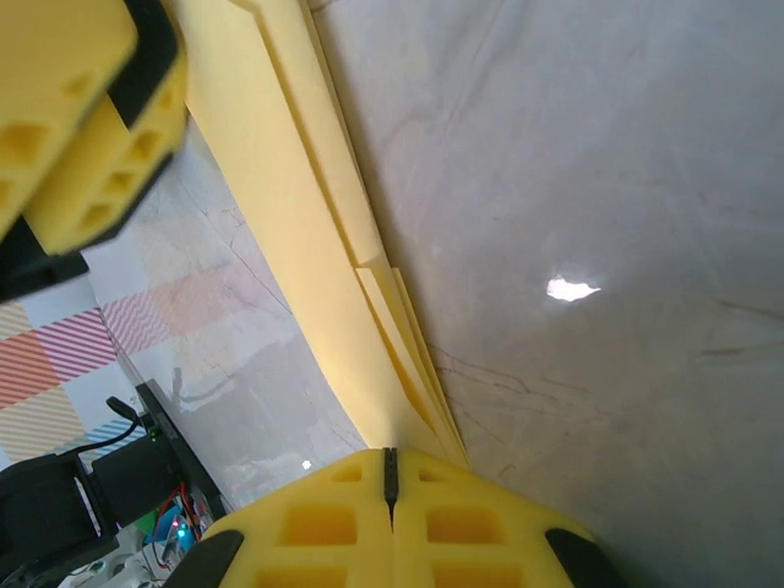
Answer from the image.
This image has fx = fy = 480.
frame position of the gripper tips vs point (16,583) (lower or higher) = higher
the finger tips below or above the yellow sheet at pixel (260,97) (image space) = below
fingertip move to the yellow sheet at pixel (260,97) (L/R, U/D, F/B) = left 2.3 cm; up 6.7 cm; forward 1.8 cm
